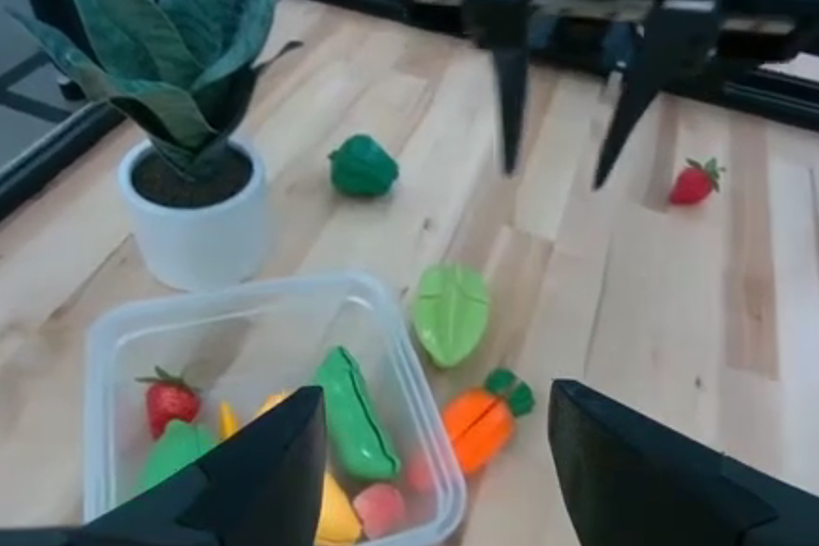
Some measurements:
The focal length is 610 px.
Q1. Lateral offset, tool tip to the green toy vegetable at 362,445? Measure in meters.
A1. Left by 0.020 metres

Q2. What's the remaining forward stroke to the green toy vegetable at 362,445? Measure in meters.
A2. 0.194 metres

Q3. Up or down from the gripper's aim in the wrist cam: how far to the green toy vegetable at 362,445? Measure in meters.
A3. Down by 0.133 metres

